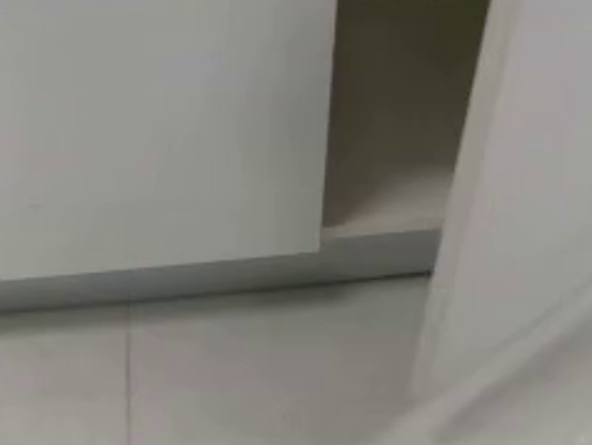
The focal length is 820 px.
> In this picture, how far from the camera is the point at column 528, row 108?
~0.574 meters
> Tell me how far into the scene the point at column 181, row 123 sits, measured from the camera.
~0.709 meters
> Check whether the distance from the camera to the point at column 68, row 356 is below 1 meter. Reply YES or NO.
YES
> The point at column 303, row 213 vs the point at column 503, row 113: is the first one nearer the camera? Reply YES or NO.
NO
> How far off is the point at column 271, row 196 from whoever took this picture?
~0.777 meters
